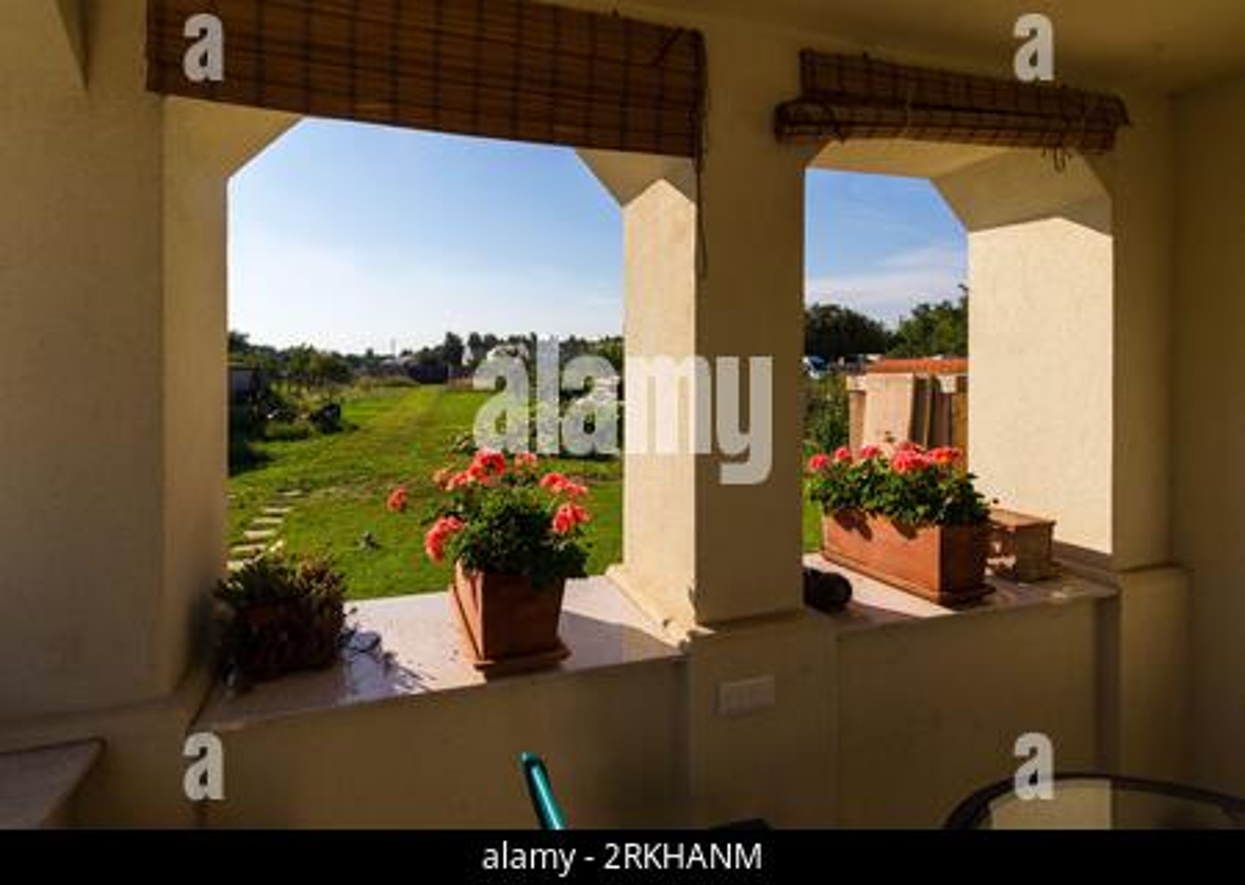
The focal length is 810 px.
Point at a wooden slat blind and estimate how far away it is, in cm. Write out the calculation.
Pixel: (944, 106)
Edges: (781, 106), (1127, 123)
Span in the image = √((1127 − 781)² + (123 − 106)²) = 346 px
Real span ≈ 88.0 cm
Depth = focal length × real span / span in the image = 810 × 88.0 / 346 = 206.0 cm
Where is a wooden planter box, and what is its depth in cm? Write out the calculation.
Pixel: (911, 554)
Edges: (823, 532), (983, 571)
Span in the image = √((983 − 823)² + (571 − 532)²) = 165 px
Real span ≈ 46.8 cm
Depth = focal length × real span / span in the image = 810 × 46.8 / 165 = 229.7 cm
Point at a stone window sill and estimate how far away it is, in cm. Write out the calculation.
Pixel: (438, 656)
Edges: (206, 706), (648, 623)
Span in the image = √((648 − 206)² + (706 − 623)²) = 450 px
Real span ≈ 107.6 cm
Depth = focal length × real span / span in the image = 810 × 107.6 / 450 = 193.7 cm
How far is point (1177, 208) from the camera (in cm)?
240.4
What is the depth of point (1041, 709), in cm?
232.4
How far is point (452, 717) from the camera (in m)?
1.780
